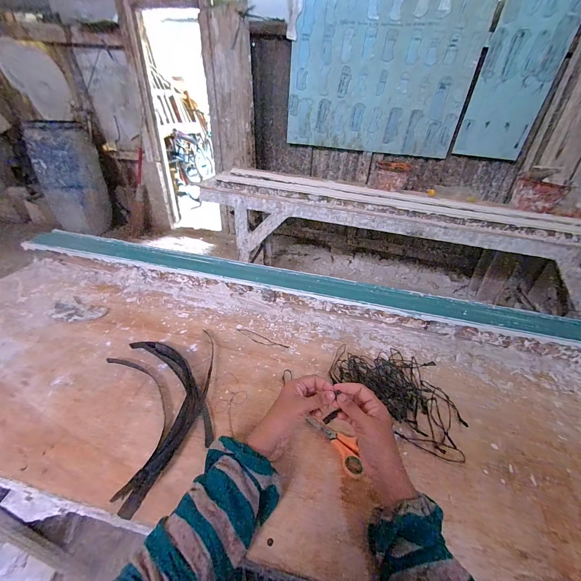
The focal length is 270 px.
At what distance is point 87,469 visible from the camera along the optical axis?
391 millimetres

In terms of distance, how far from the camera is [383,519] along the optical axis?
0.323m

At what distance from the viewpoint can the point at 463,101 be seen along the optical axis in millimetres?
1810

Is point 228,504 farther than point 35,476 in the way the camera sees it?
No

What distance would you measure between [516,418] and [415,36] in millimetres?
2150

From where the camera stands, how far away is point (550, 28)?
59.38 inches

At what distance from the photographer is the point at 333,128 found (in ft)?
6.834

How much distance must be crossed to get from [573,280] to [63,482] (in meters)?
1.985

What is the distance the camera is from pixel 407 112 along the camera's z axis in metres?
1.913

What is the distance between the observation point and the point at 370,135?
203.7 centimetres

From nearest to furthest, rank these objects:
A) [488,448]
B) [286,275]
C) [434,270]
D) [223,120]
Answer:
[488,448]
[286,275]
[223,120]
[434,270]

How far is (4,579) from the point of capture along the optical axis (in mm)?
849

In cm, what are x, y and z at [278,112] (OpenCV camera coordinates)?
(-9.1, -138.3, 213.8)

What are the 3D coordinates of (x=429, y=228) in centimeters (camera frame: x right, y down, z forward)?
(70.5, -31.4, 138.7)

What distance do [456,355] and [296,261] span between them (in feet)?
6.207

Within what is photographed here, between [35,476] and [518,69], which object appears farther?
[518,69]

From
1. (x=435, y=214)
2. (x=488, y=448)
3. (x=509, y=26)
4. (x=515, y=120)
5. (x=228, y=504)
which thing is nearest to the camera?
(x=228, y=504)

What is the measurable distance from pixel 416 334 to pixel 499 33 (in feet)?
6.697

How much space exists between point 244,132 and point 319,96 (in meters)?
0.598

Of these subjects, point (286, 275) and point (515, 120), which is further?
point (515, 120)

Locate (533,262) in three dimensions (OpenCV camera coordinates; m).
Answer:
(1.717, -0.196, 1.937)

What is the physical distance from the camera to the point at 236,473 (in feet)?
1.126

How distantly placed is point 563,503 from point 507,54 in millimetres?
2276
